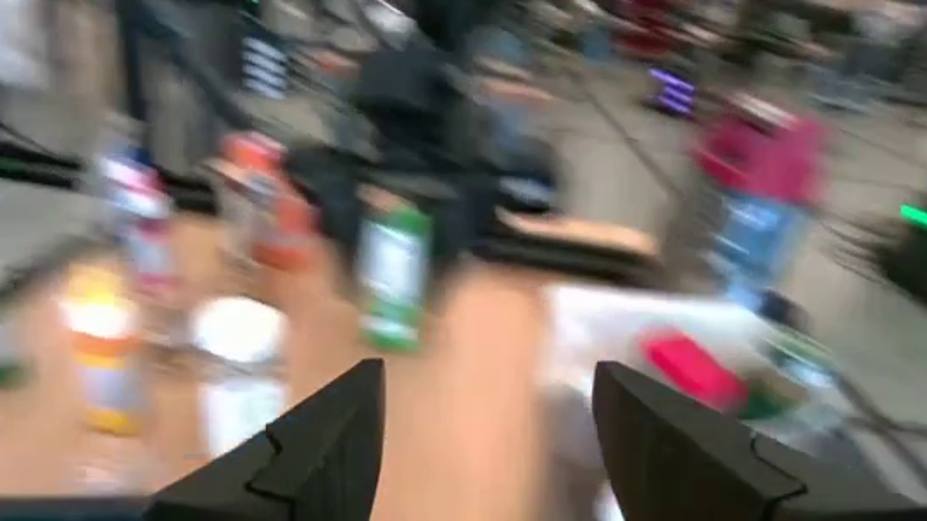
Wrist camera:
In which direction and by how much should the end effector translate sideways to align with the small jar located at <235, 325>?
Estimate: 5.3 inches to the left.
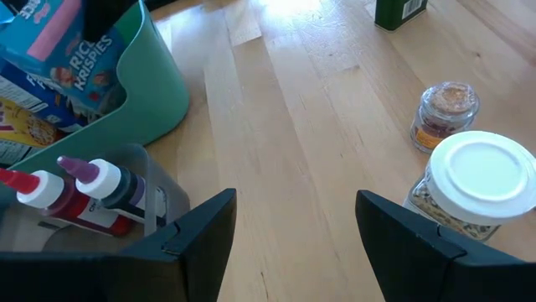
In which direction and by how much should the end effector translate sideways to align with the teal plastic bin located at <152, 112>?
Estimate: 5.5 inches to the left.
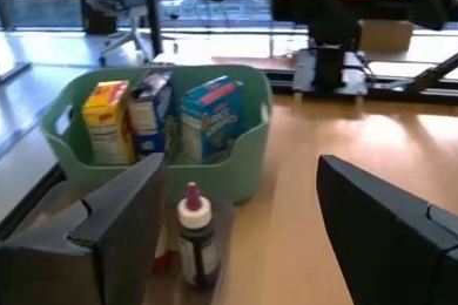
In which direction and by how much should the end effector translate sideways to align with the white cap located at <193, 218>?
Estimate: 0.8 inches to the left.
